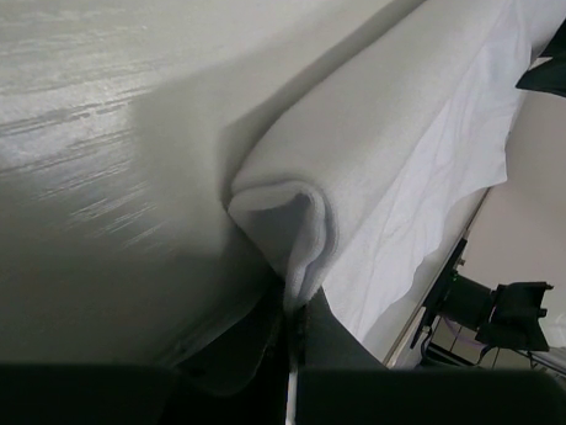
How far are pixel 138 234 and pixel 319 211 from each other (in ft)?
0.130

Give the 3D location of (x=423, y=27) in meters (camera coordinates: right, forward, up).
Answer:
(0.045, 0.151, 0.058)

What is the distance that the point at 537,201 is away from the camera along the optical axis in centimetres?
82.6

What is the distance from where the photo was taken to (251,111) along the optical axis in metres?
0.101

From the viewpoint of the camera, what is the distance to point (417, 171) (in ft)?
0.735

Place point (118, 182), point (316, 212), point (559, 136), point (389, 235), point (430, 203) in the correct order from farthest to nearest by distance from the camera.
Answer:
1. point (559, 136)
2. point (430, 203)
3. point (389, 235)
4. point (316, 212)
5. point (118, 182)

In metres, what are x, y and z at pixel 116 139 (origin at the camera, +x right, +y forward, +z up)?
(-0.024, 0.072, 0.011)

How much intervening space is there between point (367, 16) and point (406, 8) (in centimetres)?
3.3

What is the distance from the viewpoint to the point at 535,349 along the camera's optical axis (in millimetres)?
577

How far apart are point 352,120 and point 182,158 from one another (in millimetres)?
52

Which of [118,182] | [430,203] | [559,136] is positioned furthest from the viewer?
[559,136]

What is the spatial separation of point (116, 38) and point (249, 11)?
3.0cm

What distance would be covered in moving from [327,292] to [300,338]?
0.085 meters

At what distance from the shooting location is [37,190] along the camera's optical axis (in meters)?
0.065

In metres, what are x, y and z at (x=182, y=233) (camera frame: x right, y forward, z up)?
(-0.019, 0.095, -0.004)

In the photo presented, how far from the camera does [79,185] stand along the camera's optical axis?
0.070 metres

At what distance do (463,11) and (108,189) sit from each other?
0.147 metres

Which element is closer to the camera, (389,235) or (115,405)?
(115,405)

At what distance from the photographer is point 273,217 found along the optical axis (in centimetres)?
10.8

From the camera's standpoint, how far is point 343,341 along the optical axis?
89 millimetres

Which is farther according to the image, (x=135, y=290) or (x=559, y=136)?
(x=559, y=136)

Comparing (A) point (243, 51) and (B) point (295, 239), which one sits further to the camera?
(B) point (295, 239)

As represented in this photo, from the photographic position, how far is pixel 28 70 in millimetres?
57
